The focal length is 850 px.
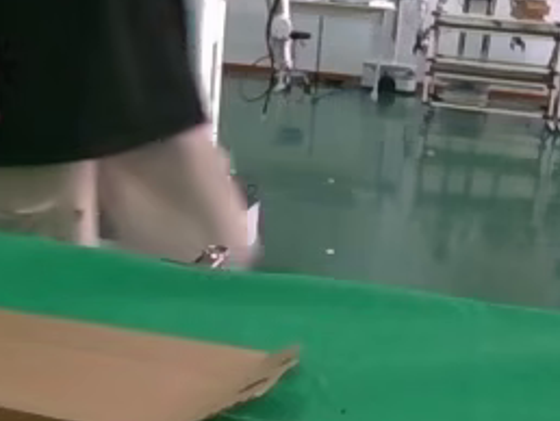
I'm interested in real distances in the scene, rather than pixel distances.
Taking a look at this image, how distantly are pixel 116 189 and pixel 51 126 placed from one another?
14.8cm

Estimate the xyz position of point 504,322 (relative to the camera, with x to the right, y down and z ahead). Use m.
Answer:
(0.192, 0.096, 0.722)

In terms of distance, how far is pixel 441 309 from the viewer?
75.2 cm

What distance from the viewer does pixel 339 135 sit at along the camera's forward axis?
17.091 feet

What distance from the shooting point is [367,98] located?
6.347m

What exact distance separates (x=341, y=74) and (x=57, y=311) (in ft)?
19.598

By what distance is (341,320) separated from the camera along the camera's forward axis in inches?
28.21

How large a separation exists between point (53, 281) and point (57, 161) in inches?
12.19

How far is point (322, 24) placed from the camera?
6527 mm

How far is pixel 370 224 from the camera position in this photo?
3666mm

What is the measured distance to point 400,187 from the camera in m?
4.248

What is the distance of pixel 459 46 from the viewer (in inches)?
240.10

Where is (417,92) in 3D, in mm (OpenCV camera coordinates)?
(1022, -874, 6286)

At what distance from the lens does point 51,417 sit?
454 mm

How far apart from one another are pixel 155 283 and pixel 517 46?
5.655 meters

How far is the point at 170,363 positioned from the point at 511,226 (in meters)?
3.305

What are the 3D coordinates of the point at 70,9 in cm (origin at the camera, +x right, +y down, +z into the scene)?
(-24.7, -23.7, 101.3)
